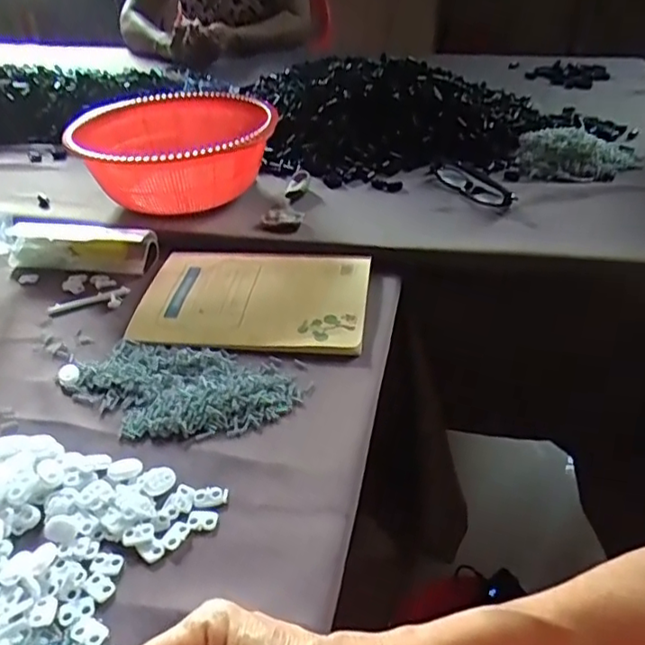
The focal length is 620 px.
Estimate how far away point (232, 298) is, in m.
0.57
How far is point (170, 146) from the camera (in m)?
0.68
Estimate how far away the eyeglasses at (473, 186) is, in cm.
70.3
